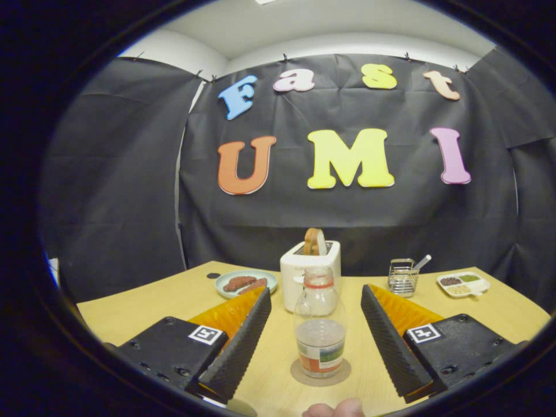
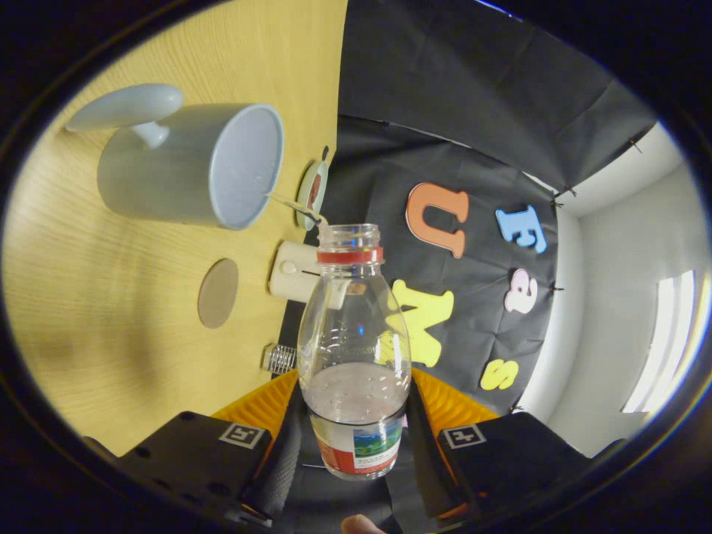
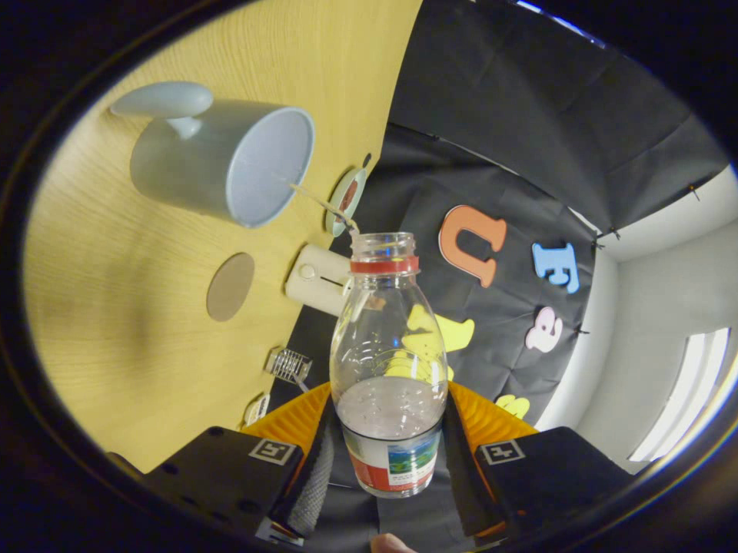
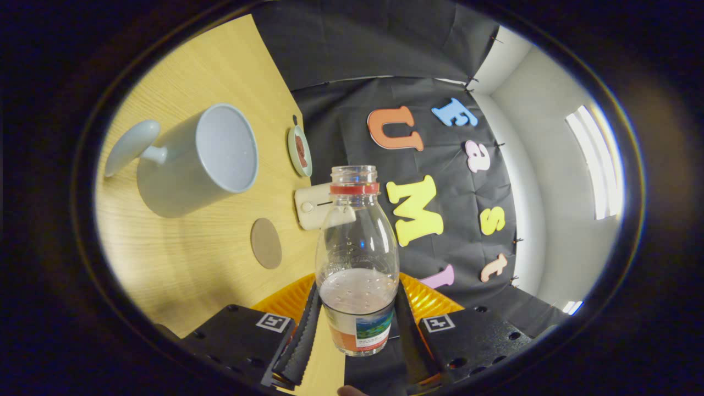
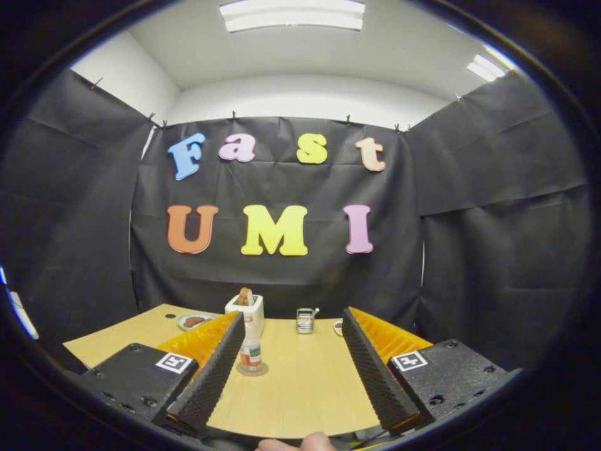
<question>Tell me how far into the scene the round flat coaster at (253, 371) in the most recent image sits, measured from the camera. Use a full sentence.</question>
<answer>The image puts the round flat coaster at (253, 371) in the most recent image at a depth of 42.7 cm.</answer>
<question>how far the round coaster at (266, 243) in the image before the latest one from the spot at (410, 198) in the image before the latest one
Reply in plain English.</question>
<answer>Straight-line distance, the round coaster at (266, 243) in the image before the latest one to the spot at (410, 198) in the image before the latest one: 73.7 cm.</answer>
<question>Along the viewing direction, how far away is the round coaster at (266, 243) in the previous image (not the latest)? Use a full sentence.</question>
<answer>In camera coordinates, the round coaster at (266, 243) in the previous image (not the latest) has a depth of 29.7 cm.</answer>
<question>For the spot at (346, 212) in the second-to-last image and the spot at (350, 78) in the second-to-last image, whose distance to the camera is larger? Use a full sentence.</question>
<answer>Measured from the camera, the farther of the spot at (346, 212) in the second-to-last image and the spot at (350, 78) in the second-to-last image is the spot at (350, 78) in the second-to-last image.</answer>
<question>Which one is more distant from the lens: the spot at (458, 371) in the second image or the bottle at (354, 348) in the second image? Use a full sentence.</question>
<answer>In terms of distance to the camera, between the spot at (458, 371) in the second image and the bottle at (354, 348) in the second image the larger belongs to the spot at (458, 371) in the second image.</answer>
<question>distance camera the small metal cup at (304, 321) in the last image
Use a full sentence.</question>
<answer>From the look of it, the small metal cup at (304, 321) in the last image is 74.6 cm from the camera.</answer>
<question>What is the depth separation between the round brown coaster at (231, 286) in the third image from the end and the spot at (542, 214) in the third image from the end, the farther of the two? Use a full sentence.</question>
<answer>The spot at (542, 214) in the third image from the end is farther from the camera than the round brown coaster at (231, 286) in the third image from the end by 71.6 cm.</answer>
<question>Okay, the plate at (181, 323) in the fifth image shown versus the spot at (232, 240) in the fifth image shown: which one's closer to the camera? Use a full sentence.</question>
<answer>In the comparison between the plate at (181, 323) in the fifth image shown and the spot at (232, 240) in the fifth image shown, the closer to the camera is the plate at (181, 323) in the fifth image shown.</answer>
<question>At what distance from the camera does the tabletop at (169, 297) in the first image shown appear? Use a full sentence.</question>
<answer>The tabletop at (169, 297) in the first image shown appears at a camera distance of 43.9 cm.</answer>
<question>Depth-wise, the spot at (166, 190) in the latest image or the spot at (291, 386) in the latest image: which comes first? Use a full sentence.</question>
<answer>In the comparison between the spot at (166, 190) in the latest image and the spot at (291, 386) in the latest image, the closer to the camera is the spot at (291, 386) in the latest image.</answer>
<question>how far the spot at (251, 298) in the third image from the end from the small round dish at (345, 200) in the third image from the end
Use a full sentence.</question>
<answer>A string stretched from the spot at (251, 298) in the third image from the end to the small round dish at (345, 200) in the third image from the end would measure 34.0 cm.</answer>
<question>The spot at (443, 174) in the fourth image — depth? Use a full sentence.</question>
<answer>The camera sees the spot at (443, 174) in the fourth image at a depth of 93.0 cm.</answer>
